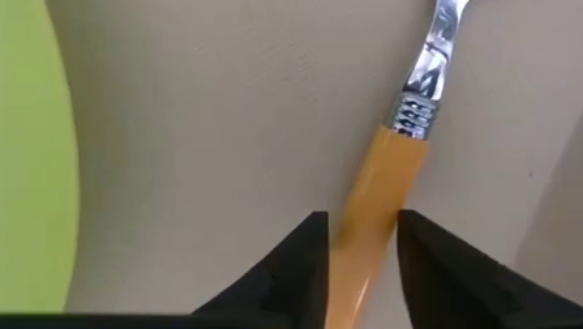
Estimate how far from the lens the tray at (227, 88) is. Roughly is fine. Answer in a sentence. I'd say 11 cm.
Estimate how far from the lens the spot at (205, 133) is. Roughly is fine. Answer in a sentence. I'd say 12 cm.
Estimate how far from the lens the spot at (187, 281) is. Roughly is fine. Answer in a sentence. I'd say 13 cm.
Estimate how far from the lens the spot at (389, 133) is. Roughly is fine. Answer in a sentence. I'd say 11 cm.
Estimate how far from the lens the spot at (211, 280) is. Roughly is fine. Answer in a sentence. I'd say 13 cm.
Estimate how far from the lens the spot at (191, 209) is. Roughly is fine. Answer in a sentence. I'd say 12 cm.
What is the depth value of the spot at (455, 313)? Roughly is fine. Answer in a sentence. It's 7 cm away.
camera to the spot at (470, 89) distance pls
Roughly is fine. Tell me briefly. 11 cm or so.
